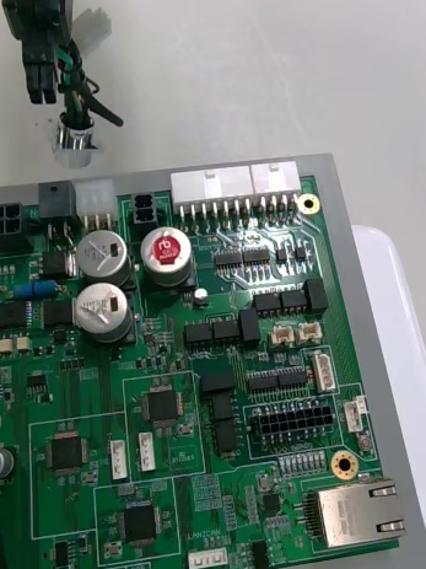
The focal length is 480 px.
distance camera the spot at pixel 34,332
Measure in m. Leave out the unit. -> 0.174
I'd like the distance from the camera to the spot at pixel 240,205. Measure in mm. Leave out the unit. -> 189
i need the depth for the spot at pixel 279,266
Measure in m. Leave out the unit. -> 0.184
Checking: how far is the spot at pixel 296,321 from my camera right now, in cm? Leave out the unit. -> 17.6
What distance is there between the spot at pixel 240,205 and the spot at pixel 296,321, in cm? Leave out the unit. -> 5.0
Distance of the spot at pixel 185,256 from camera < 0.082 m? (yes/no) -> no
